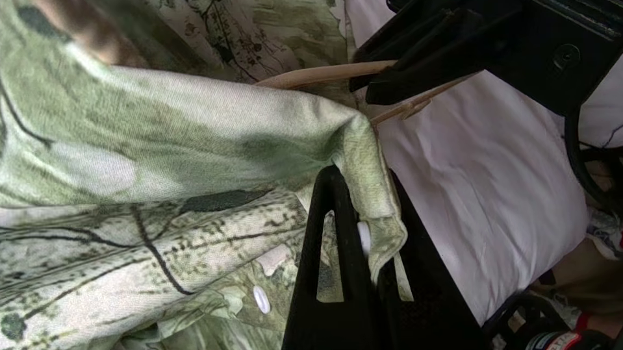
Question: How far off is the spot at (545, 345) from the spot at (595, 121)?
a) 1421 millimetres
b) 2996 millimetres
c) 674 millimetres
d) 320 millimetres
Answer: c) 674 millimetres

Question: How far off is the spot at (509, 131) from the spot at (619, 279)?
a) 611 millimetres
b) 1098 millimetres
c) 340 millimetres
Answer: b) 1098 millimetres

Question: How far off is the spot at (554, 34) from the spot at (572, 202)?
a) 442 millimetres
b) 290 millimetres
c) 190 millimetres
Answer: a) 442 millimetres

Question: Need depth of the spot at (554, 34) from the camera.
a) 80 millimetres
b) 172 millimetres
Answer: b) 172 millimetres

Question: I'm trying to figure out how much farther back the spot at (619, 279) is than the spot at (545, 345). Any idea?
a) 1548 millimetres
b) 858 millimetres
Answer: b) 858 millimetres

Question: How far off is the spot at (572, 202) from whoever took this picture?
a) 535 millimetres
b) 1105 millimetres
Answer: a) 535 millimetres

